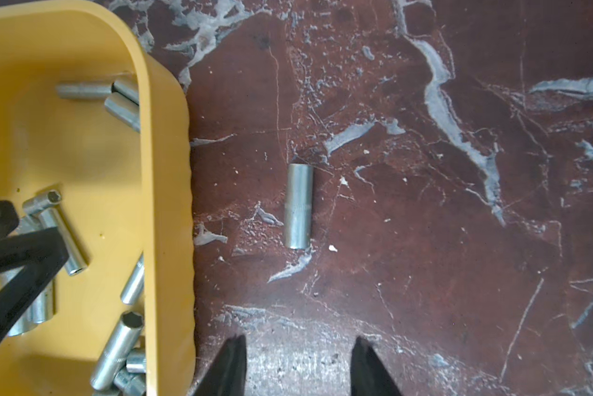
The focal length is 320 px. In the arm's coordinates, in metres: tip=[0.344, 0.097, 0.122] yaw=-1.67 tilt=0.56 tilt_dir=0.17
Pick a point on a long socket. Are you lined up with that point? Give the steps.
Long socket: at (127, 331)
Going straight down, the gripper lands at: (323, 272)
Offset right in the picture ≈ -0.126 m
Offset up in the picture ≈ -0.038 m
Picture right, in the arm's axes = (cos(yaw), sin(yaw)) = (cos(-1.67), sin(-1.67)) = (-0.099, -0.995)
Picture up, in the arm's axes = (-sin(yaw), cos(yaw)) = (0.995, -0.099)
Move = offset right × picture right + offset up × picture up = -0.126 × (-0.099, -0.995) + (-0.038) × (0.995, -0.099) = (-0.025, 0.129) m
Target = tip + move = (0.344, 0.097) + (-0.025, 0.129) = (0.319, 0.226) m
Length of the move = √((-0.025)² + 0.129²) = 0.131 m
Lined up (within 0.02 m)? 0.131 ≥ 0.02, so no
